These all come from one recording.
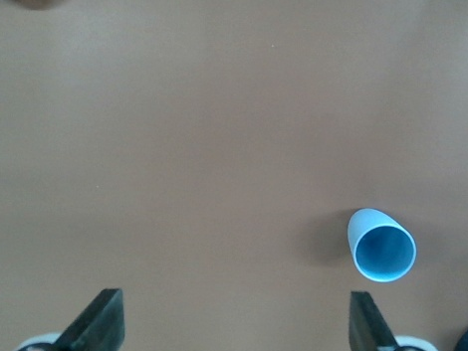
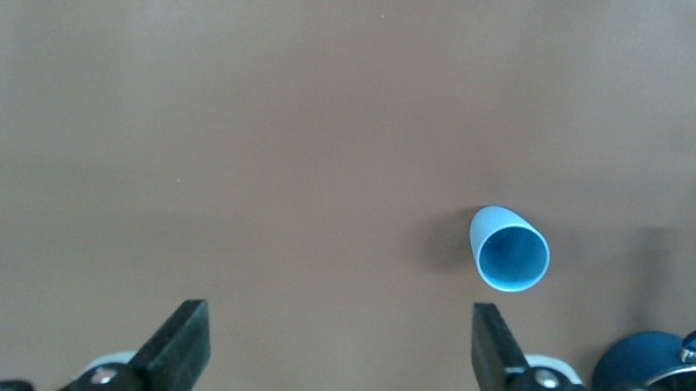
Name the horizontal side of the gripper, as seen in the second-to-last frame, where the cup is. right
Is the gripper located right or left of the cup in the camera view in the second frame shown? left
